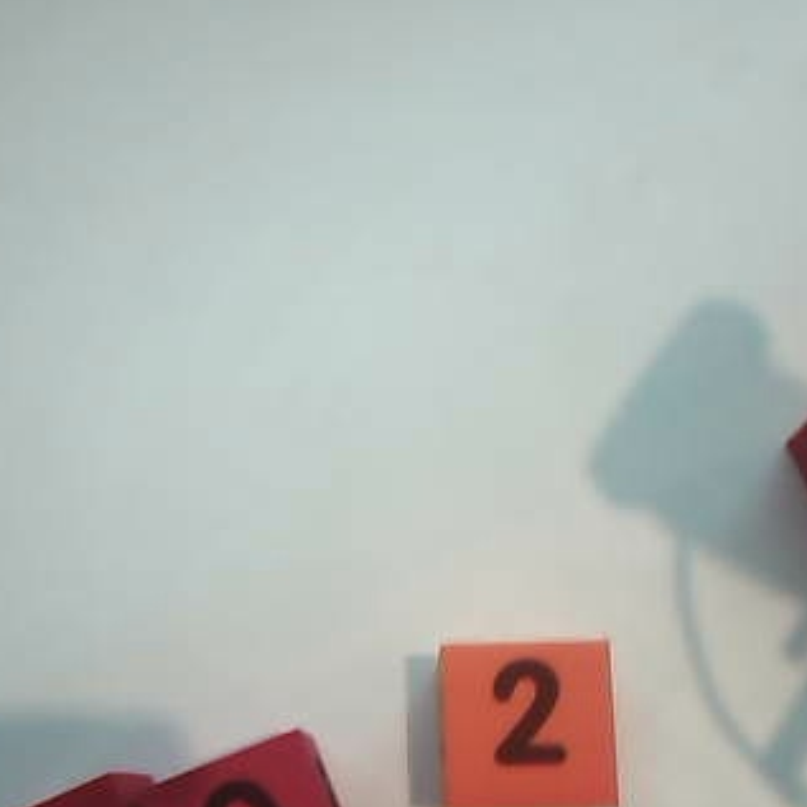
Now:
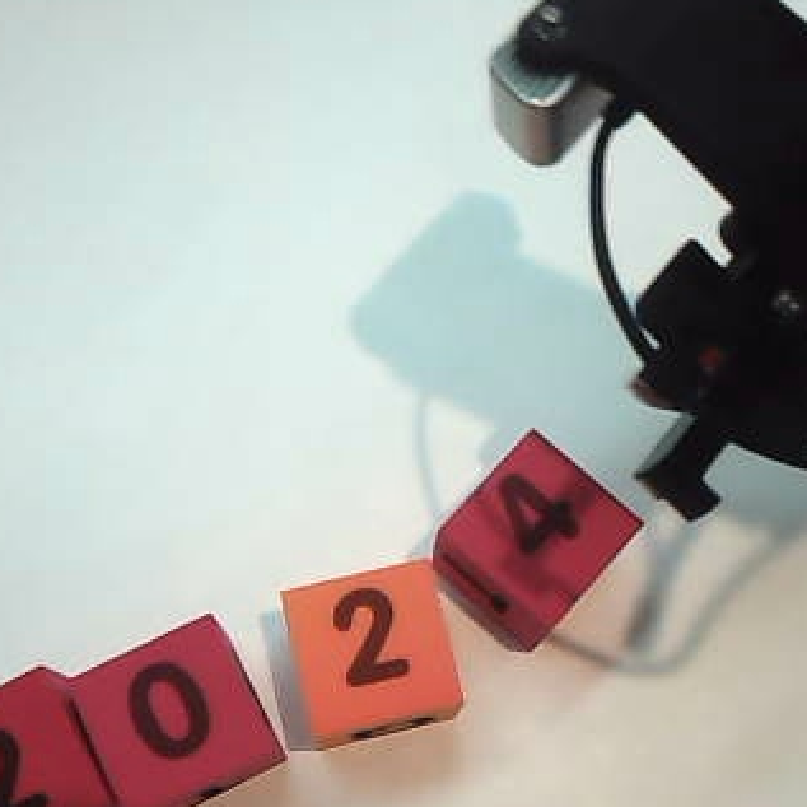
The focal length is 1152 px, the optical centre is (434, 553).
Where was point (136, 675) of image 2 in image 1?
[212, 793]
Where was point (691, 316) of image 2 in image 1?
moved
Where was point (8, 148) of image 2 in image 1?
[112, 182]
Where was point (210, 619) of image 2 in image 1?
[297, 735]
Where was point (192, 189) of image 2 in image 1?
[304, 236]
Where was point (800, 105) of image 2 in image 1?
moved
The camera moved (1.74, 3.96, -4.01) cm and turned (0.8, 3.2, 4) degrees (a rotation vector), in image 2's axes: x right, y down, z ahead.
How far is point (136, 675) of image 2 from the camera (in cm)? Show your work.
In image 1: (212, 793)
Lens distortion: small
With the camera's turn undone = (212, 793) rotated by (-0.8, -3.2, -4) degrees = (162, 830)
Parallax in y = 830 - 675 = 155 px
Pixels from centre = 830 - 553 = 277 px
Depth = (focal length · move down - pixels from centre · move ahead) / parallax = (1152 · 3.96 - 277 · (-4.01)) / 155 = (4561.92 - (-1110.77)) / 155 = 5672.69 / 155 = 36.6 cm
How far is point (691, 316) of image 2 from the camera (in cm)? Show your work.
In image 1: it moved, so can't triangulate
Depth ≈ 29.7 cm
